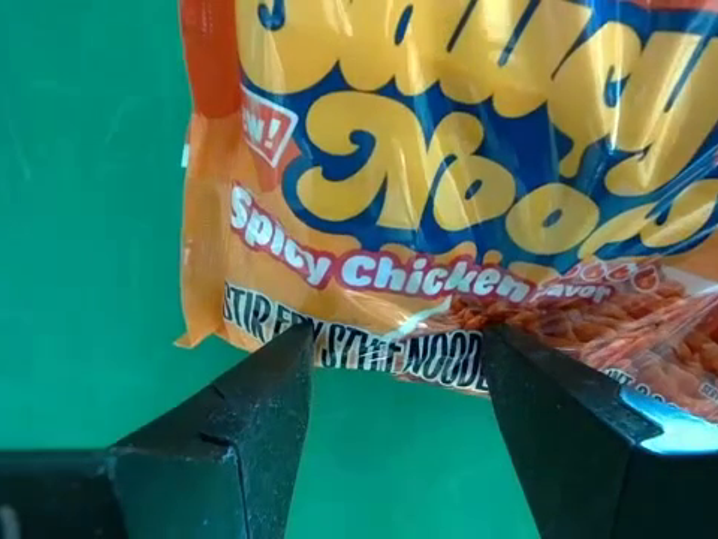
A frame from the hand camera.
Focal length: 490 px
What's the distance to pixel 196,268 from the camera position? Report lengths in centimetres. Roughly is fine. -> Around 10 centimetres
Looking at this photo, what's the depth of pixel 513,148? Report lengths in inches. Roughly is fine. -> Around 3 inches
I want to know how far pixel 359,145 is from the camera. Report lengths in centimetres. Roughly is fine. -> Around 8 centimetres
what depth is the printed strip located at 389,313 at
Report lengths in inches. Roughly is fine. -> Around 4 inches
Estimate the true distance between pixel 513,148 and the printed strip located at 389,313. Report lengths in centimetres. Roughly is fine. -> Around 4 centimetres
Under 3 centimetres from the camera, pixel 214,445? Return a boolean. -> False
